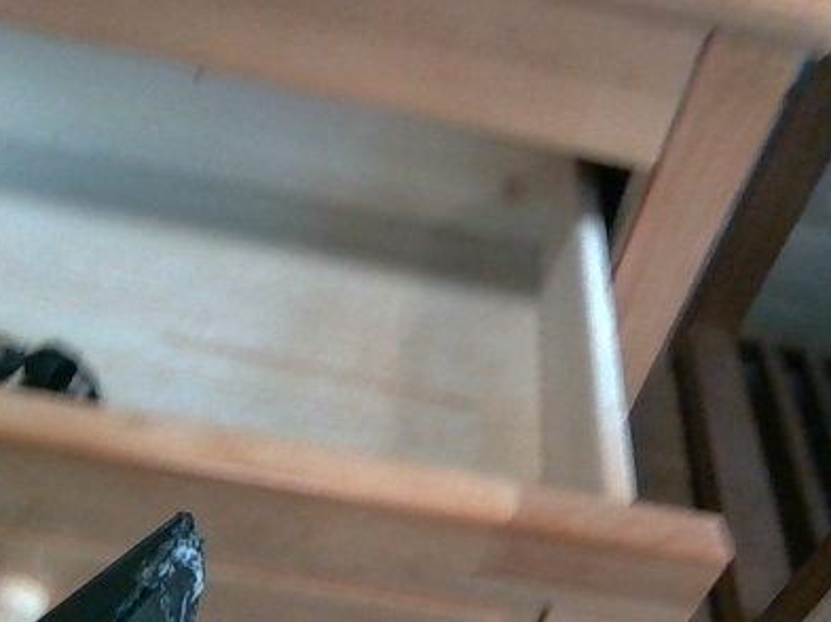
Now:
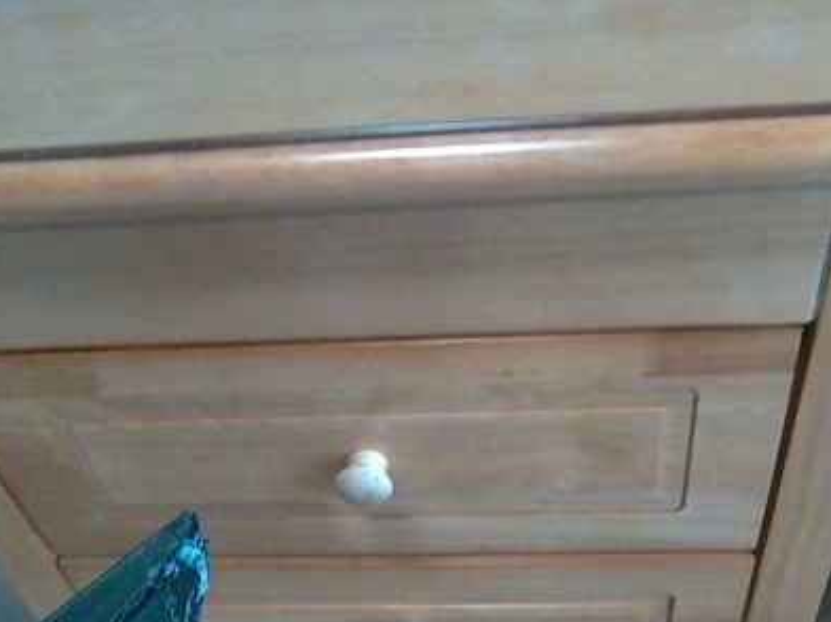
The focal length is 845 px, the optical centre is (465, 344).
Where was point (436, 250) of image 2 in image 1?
out of view
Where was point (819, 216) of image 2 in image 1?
[682, 56]
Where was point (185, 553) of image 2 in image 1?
on the gripper
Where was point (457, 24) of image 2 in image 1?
out of view
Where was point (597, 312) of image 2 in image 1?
[467, 106]
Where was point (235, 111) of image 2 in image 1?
out of view
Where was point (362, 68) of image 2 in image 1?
out of view
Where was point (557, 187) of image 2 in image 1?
out of view
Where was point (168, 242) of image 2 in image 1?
out of view
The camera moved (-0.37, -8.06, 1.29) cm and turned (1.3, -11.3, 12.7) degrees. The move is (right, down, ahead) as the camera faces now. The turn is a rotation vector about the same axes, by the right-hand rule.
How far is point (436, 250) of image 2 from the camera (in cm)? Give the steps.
In image 1: out of view, so can't triangulate
Depth ≈ 30.4 cm
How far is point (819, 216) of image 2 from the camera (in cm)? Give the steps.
In image 1: (682, 56)
Lens distortion: small
Corrected for the turn = (682, 56) rotated by (-1.3, 11.3, -12.7) degrees = (794, -3)
Shift in y = -3 - 216 = -219 px
Pixels from centre = -3 - 344 = -347 px
Depth = (focal length × move down - pixels from centre × move ahead) / shift = (845 × (-8.06) - (-347) × 1.29) / (-219) = (-6810.7 - (-447.63)) / (-219) = -6363.07 / (-219) = 29.1 cm
